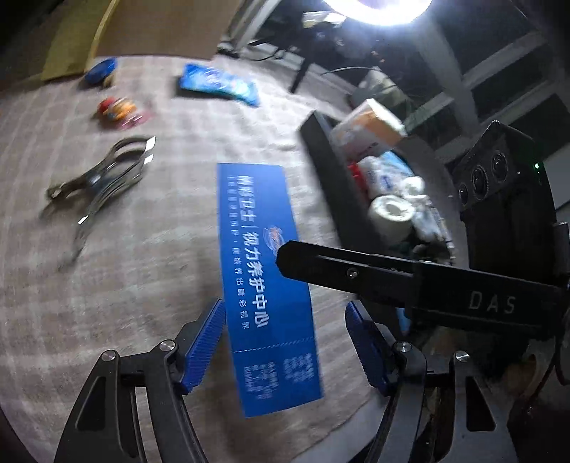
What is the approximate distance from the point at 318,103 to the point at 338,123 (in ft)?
0.533

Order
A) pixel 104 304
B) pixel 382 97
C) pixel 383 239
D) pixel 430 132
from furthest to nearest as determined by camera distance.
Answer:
pixel 430 132, pixel 382 97, pixel 383 239, pixel 104 304

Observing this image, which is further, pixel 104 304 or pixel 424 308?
pixel 104 304

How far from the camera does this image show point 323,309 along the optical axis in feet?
0.690

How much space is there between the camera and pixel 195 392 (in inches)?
4.78

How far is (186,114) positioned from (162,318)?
0.721ft

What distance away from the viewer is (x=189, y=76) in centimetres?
21.0

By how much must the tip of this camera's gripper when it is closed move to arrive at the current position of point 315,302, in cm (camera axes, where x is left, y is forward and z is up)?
(-2.9, 7.8, -2.5)

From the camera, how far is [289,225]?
0.493 feet

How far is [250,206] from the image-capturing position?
0.145m

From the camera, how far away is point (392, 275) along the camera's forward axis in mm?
67

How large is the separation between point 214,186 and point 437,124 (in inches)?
53.52

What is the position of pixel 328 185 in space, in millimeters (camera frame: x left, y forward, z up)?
(-54, 270, 72)

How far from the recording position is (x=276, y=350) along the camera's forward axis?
116 millimetres

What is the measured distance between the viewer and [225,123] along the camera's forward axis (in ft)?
0.767

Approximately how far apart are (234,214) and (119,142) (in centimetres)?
12.7

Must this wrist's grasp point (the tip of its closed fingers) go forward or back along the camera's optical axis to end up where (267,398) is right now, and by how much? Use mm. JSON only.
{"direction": "back", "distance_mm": 27}

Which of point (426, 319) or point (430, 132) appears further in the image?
point (430, 132)

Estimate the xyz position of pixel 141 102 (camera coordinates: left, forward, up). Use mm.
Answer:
(171, 177, 164)

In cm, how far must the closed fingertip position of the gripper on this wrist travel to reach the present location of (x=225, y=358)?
7.1

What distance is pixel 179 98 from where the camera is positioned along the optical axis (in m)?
0.209

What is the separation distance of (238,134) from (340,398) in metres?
0.318

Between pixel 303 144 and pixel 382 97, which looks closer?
pixel 303 144

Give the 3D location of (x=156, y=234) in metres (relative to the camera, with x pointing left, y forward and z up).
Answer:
(0.101, 0.151, 0.006)

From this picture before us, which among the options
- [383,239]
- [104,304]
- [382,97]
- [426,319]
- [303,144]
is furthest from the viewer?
[382,97]

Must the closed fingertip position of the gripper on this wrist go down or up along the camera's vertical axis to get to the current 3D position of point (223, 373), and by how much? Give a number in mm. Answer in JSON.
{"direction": "down", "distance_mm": 64}

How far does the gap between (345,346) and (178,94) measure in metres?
0.364
